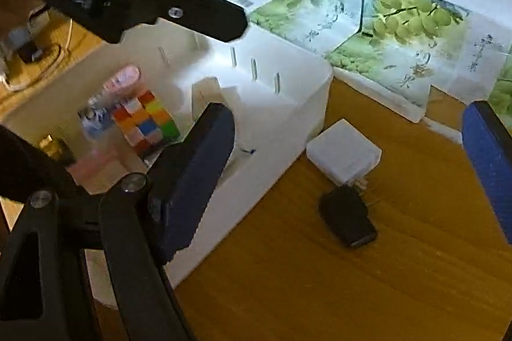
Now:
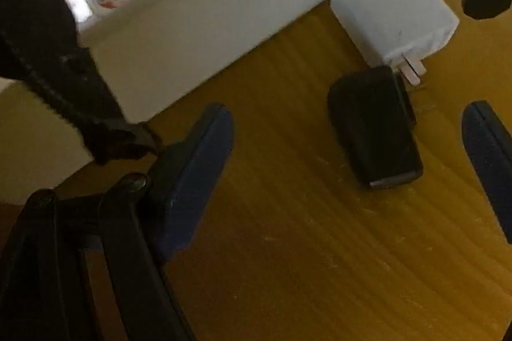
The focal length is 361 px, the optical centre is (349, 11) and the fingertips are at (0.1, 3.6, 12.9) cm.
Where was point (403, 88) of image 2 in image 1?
[357, 194]
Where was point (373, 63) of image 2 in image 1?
[338, 184]
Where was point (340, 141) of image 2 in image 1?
[329, 227]
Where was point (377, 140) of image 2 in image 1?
[350, 222]
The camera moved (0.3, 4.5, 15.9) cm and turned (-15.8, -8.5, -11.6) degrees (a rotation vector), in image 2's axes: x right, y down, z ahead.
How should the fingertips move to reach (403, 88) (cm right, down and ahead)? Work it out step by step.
Match in image 1: (357, 194)
Lens distortion: too large to triangulate
Estimated depth ≈ 17.3 cm
Right of the camera = (x - centre x) × depth / focal length = (403 - 349) × 17.3 / 361 = 2.6 cm
Down from the camera = (y - centre y) × depth / focal length = (88 - 11) × 17.3 / 361 = 3.7 cm
Offset = (right, down, depth) - fingertips = (2.6, 3.7, 17.3) - (0.1, 3.6, 12.9) = (2.5, 0.1, 4.4) cm
Would closing now pinch that exact spot? no
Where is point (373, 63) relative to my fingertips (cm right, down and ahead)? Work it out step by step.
Match in image 1: (338, 184)
Lens distortion: too large to triangulate
Estimated depth ≈ 19.5 cm
Right of the camera = (x - centre x) × depth / focal length = (373 - 349) × 19.5 / 361 = 1.3 cm
Down from the camera = (y - centre y) × depth / focal length = (63 - 11) × 19.5 / 361 = 2.8 cm
Offset = (right, down, depth) - fingertips = (1.3, 2.8, 19.5) - (0.1, 3.6, 12.9) = (1.2, -0.8, 6.6) cm
Would closing now pinch that exact spot? no
